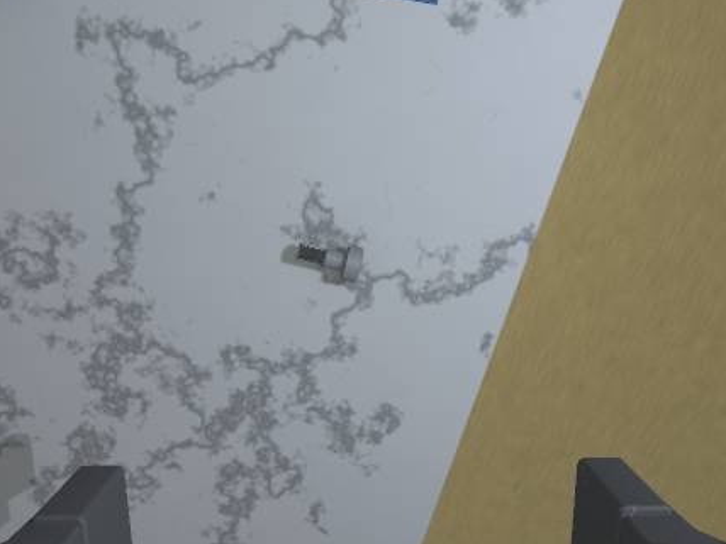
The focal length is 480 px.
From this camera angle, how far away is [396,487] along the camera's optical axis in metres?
0.47

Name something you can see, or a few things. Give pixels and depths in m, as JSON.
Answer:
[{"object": "bolt", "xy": [335, 260], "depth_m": 0.388}]

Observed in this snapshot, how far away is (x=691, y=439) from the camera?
158.1cm

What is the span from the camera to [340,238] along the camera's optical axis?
0.41 meters

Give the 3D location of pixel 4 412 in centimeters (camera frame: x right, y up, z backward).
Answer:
(-33.0, -13.0, -43.0)

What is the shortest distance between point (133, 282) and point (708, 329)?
1.66 meters

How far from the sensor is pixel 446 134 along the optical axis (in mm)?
390

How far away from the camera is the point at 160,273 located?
40.6cm

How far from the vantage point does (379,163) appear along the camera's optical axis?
1.287 ft

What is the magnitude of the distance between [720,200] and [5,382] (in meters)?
1.68

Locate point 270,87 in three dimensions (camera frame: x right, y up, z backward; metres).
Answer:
(-0.073, 0.147, -0.373)

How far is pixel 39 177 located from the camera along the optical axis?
38.0 centimetres

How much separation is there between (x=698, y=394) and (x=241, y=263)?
5.466ft

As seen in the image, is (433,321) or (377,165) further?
(433,321)

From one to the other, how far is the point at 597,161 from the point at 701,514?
1.27 metres

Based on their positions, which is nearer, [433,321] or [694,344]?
[433,321]

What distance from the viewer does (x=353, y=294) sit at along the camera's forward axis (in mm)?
420

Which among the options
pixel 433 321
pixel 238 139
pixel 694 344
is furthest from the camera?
pixel 694 344
